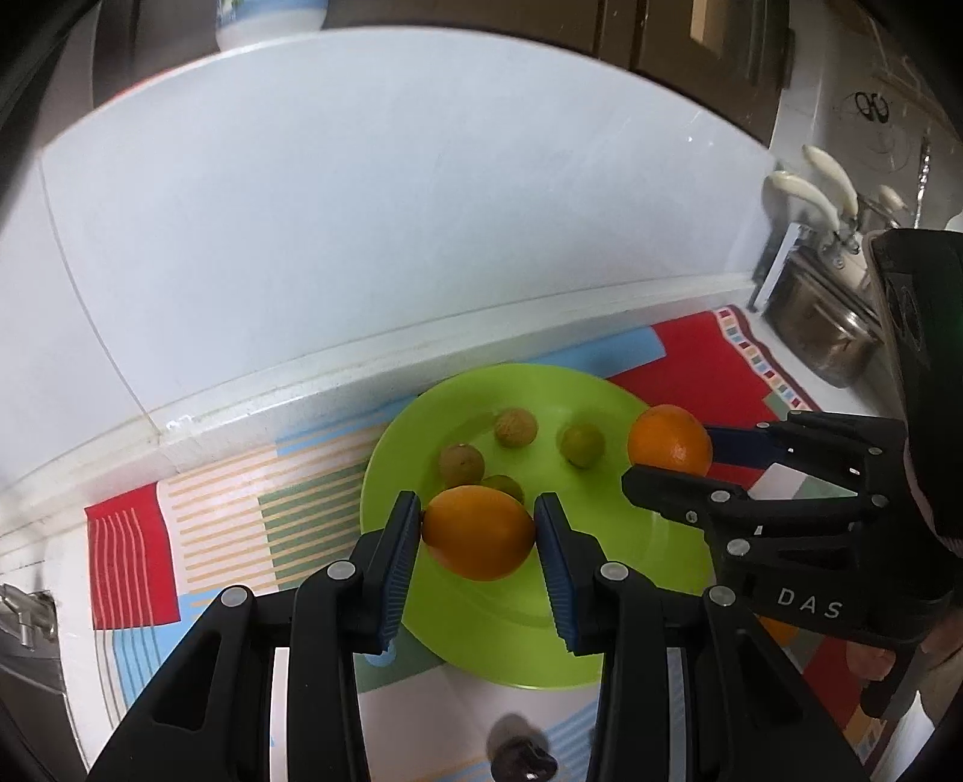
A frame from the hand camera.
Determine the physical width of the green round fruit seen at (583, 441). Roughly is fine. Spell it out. Twenty-eight millimetres.
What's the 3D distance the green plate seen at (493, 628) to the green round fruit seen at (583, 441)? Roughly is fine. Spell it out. One hundred twenty-four millimetres.
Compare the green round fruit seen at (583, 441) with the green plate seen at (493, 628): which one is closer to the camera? The green plate.
